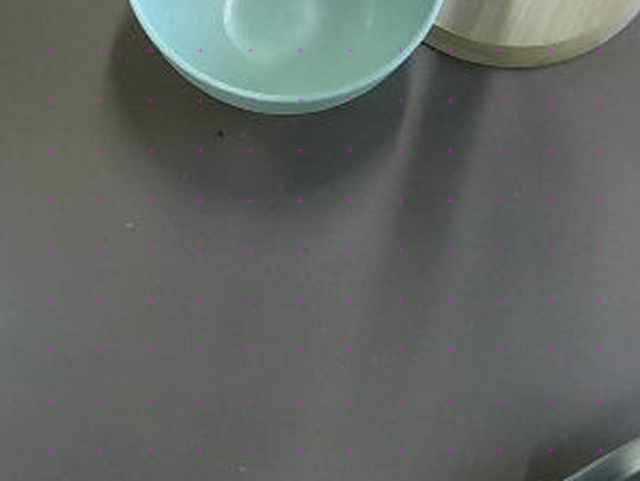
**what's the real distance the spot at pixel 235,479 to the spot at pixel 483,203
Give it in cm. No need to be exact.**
16 cm.

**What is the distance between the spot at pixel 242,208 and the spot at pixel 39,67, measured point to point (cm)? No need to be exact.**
11 cm.

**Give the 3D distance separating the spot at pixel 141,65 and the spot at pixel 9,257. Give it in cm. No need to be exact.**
11 cm.

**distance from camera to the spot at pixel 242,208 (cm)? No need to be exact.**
44 cm.

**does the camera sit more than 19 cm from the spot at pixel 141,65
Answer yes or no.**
Yes.

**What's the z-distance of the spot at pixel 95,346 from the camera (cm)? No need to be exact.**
42 cm.

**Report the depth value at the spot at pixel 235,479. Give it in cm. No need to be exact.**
41 cm.

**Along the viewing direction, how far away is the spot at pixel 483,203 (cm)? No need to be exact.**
45 cm.

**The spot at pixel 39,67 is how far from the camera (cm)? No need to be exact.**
45 cm.

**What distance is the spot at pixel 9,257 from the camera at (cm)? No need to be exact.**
43 cm.

